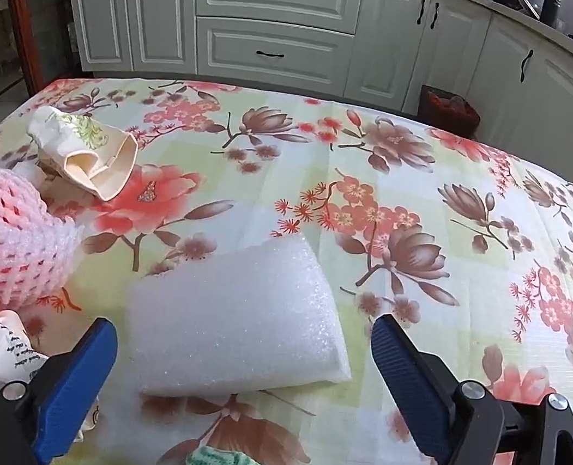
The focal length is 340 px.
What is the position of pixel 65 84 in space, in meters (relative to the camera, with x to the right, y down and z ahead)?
(-0.285, -0.199, 0.341)

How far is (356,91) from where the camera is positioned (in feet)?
4.86

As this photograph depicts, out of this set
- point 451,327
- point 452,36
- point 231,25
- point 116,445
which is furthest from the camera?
point 231,25

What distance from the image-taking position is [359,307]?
0.18 metres

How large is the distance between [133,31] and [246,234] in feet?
5.69

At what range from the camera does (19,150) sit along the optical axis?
243 millimetres

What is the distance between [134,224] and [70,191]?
0.231 feet

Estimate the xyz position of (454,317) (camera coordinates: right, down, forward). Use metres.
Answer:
(0.105, 0.051, 0.184)

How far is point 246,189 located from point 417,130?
8.23 inches

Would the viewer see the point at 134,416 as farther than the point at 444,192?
No

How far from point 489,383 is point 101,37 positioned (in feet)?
6.64

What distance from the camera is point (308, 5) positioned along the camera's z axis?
47.78 inches

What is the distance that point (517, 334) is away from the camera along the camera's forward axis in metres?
0.18

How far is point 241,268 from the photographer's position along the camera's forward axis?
0.12 meters

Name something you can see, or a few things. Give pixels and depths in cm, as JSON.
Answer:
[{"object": "white foam slab", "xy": [237, 318], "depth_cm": 11.6}, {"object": "flowered bench", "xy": [488, 220], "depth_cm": 25.0}]

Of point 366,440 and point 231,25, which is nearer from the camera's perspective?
point 366,440

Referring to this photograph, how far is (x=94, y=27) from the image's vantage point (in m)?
1.35

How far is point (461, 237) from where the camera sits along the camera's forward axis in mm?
231
